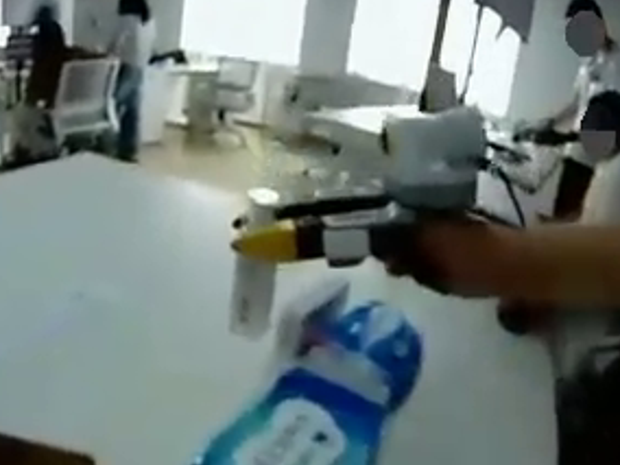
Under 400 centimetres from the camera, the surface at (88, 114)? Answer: Yep
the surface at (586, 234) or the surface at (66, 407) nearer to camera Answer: surface at (586, 234)
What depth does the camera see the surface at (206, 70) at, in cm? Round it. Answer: 440
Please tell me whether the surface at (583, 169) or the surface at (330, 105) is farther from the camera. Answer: surface at (330, 105)
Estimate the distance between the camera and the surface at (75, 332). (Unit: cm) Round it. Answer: 48
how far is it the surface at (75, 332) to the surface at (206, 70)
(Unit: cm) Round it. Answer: 436
